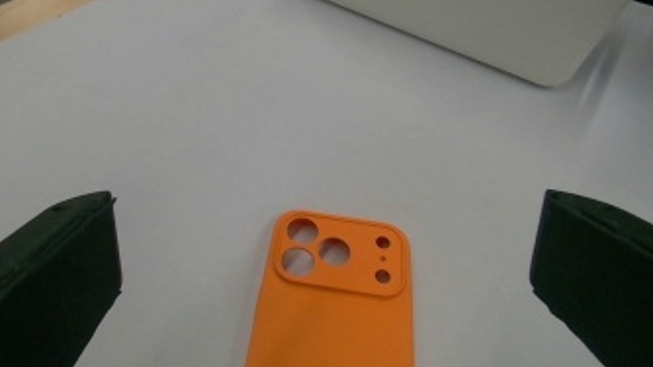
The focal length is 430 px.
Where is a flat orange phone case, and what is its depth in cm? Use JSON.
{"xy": [337, 321], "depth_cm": 20.1}
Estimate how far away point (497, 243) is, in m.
0.24
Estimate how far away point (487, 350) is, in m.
0.21
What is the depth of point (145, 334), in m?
0.20
